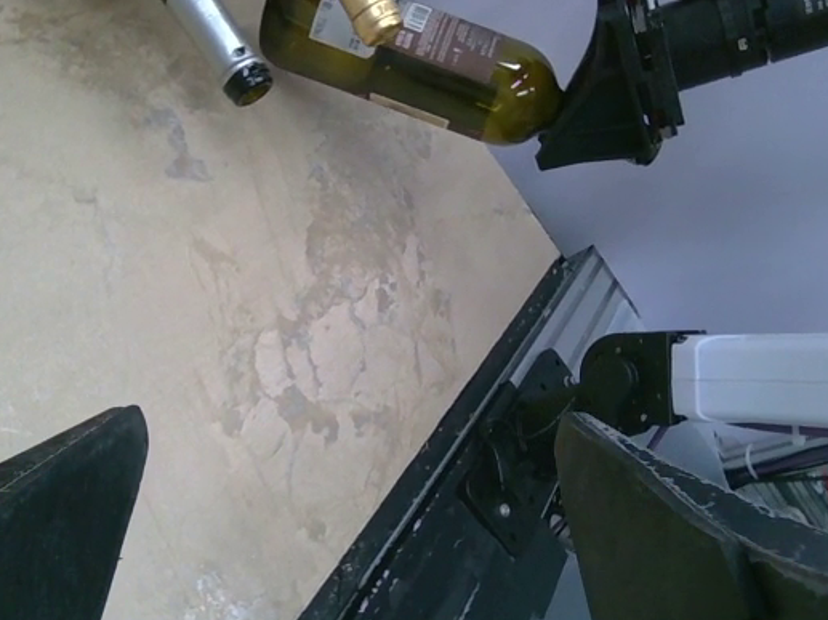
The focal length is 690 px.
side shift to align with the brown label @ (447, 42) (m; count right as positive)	0.05
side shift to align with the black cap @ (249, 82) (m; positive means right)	-0.07
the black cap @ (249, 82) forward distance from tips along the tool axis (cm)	27
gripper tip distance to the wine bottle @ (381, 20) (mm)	324
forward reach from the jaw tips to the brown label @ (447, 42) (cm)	36
